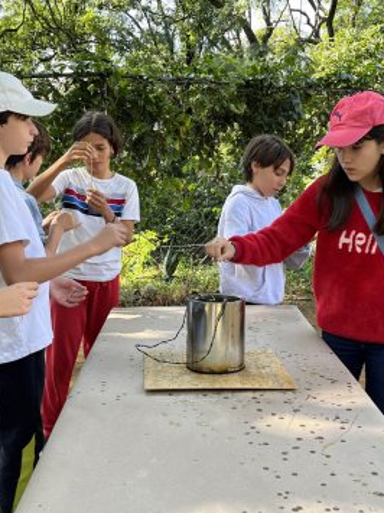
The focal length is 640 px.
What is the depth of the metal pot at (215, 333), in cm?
182.9
